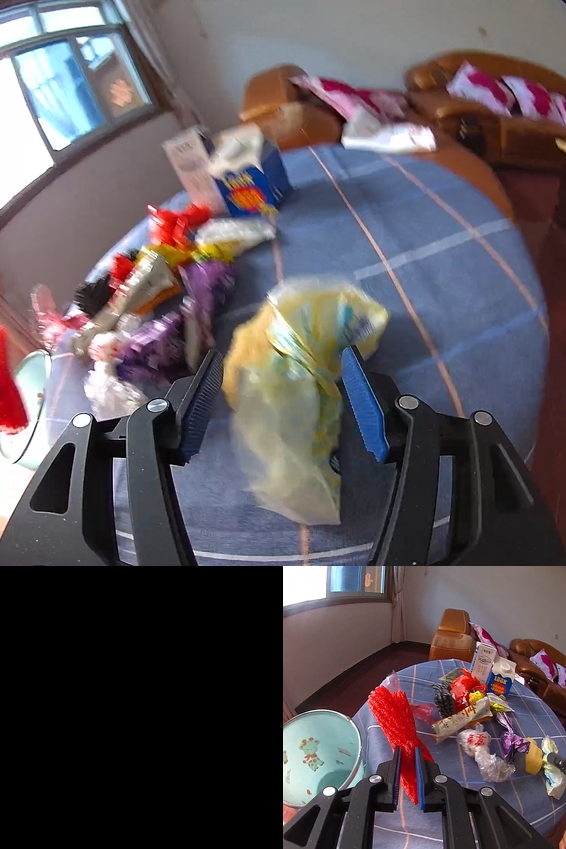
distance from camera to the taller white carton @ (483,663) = 394 millimeters.
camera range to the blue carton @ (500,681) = 393 millimeters.
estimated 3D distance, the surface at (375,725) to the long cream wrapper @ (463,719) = 157 millimeters.
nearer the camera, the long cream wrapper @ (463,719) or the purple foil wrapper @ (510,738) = The purple foil wrapper.
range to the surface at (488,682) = 408 millimeters.
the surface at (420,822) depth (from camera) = 144 millimeters.
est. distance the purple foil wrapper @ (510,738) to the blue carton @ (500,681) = 229 millimeters.
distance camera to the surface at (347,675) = 1527 millimeters.
